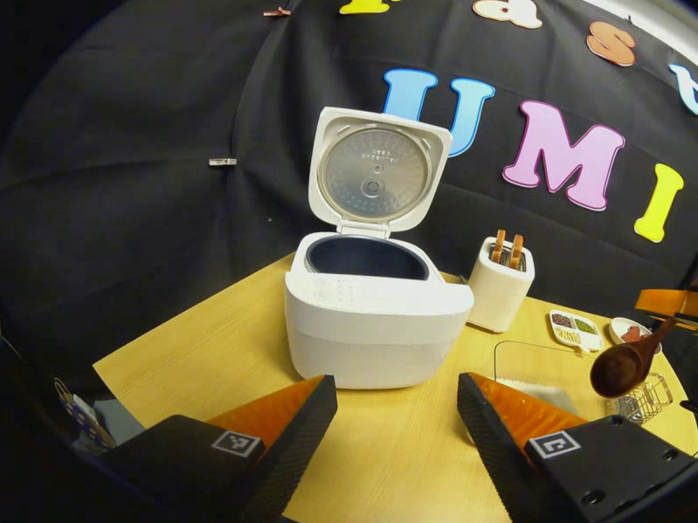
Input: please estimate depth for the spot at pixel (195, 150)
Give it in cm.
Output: Its depth is about 73.5 centimetres.
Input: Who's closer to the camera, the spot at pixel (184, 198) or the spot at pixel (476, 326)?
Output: The spot at pixel (476, 326) sits closer.
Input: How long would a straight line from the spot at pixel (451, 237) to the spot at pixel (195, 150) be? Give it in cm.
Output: Estimated: 86.9 centimetres.
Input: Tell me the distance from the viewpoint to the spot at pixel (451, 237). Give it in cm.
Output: I'd estimate 78.5 centimetres.
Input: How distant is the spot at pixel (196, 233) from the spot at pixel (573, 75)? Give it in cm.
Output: They're about 135.7 centimetres apart.
